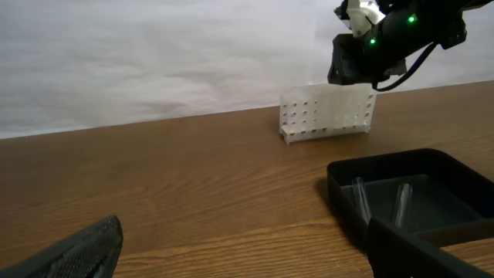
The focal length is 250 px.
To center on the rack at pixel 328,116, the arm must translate right.
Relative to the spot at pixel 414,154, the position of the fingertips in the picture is lower.
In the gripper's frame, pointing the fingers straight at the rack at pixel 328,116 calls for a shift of 141 mm to the right and 99 mm down.
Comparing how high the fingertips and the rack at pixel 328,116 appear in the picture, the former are lower.
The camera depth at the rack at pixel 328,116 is 476 mm.
